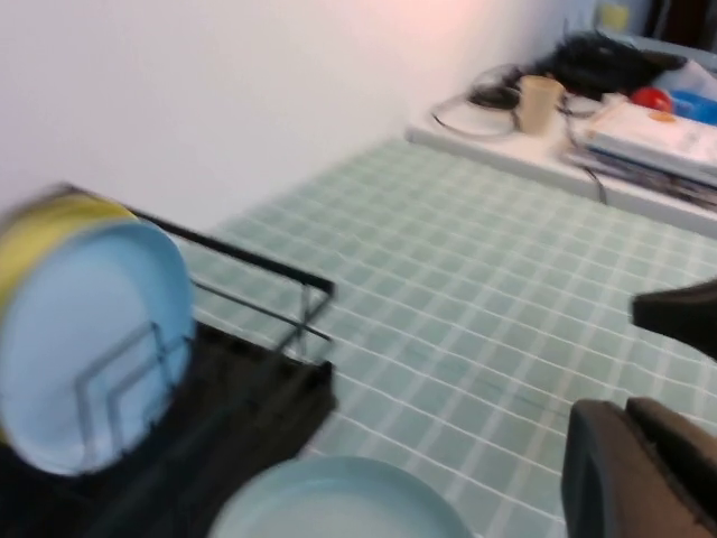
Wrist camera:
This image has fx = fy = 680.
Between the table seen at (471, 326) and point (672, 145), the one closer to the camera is the table seen at (471, 326).
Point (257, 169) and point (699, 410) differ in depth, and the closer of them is point (699, 410).
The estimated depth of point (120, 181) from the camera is 75.0 cm.
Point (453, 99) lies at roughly 151.3 cm from the camera.
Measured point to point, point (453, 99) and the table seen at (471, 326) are 87.9 cm apart.
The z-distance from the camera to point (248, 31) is 84.9 cm.
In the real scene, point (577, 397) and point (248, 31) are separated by 57.7 cm, point to point.
